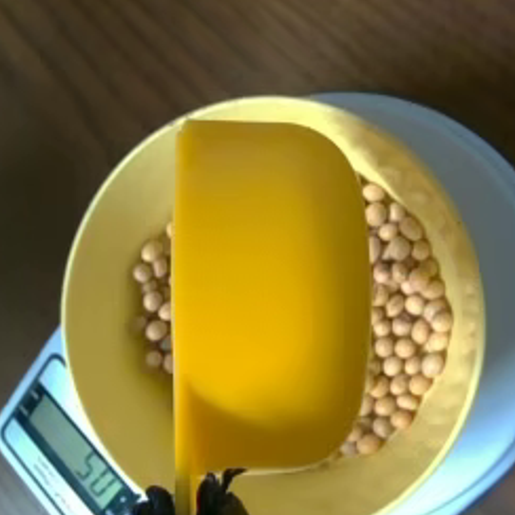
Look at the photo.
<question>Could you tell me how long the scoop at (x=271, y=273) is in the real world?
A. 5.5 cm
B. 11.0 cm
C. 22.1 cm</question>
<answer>A</answer>
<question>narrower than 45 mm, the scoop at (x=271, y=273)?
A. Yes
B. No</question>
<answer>A</answer>
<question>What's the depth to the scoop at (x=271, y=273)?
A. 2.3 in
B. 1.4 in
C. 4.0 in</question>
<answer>C</answer>
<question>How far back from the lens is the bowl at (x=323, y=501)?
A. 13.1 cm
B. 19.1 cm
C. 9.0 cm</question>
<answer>B</answer>
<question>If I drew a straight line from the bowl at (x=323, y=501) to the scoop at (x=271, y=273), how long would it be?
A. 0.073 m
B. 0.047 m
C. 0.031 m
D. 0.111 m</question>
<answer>D</answer>
